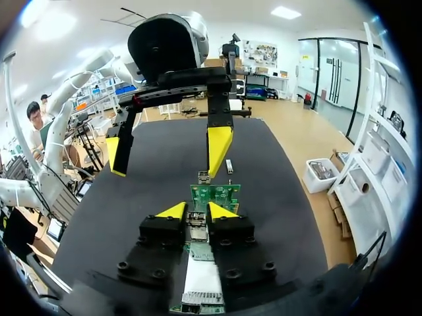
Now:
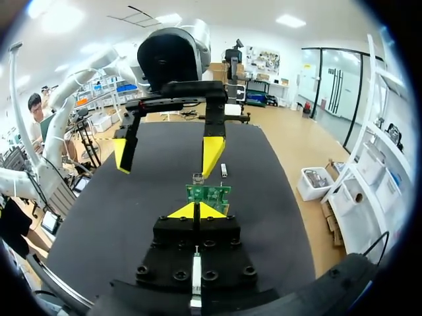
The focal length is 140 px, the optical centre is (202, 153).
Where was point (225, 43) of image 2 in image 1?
[221, 38]
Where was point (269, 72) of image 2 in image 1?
[267, 65]
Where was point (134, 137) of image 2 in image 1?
[129, 135]
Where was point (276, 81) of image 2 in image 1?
[275, 73]
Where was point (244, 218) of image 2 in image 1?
[255, 216]
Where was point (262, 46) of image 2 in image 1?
[258, 39]
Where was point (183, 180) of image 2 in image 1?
[187, 180]
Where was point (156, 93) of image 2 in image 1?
[151, 85]
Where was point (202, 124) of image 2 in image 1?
[205, 120]
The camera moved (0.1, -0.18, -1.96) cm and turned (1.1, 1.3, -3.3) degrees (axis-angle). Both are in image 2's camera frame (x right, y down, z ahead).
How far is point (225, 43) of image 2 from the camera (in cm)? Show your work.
In image 1: (221, 38)
Lens distortion: too large to triangulate
Estimated depth ≈ 288.8 cm
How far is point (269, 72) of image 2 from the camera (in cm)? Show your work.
In image 1: (267, 65)
Lens distortion: too large to triangulate
Estimated depth ≈ 327.8 cm
